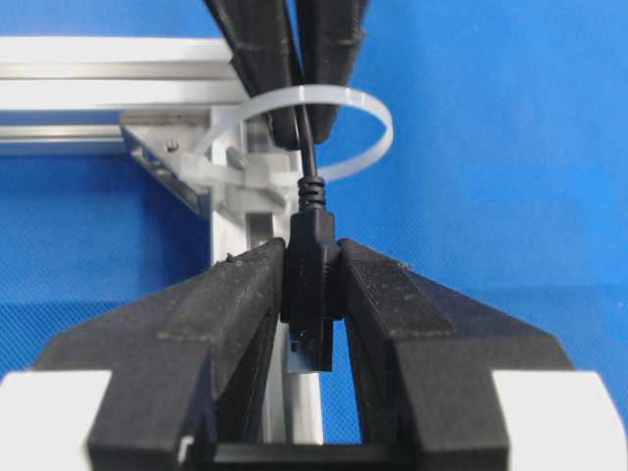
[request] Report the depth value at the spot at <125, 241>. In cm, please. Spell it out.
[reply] Twenty-one centimetres
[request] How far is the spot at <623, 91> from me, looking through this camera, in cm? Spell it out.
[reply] Twenty-seven centimetres
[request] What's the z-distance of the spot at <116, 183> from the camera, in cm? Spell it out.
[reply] Twenty-two centimetres
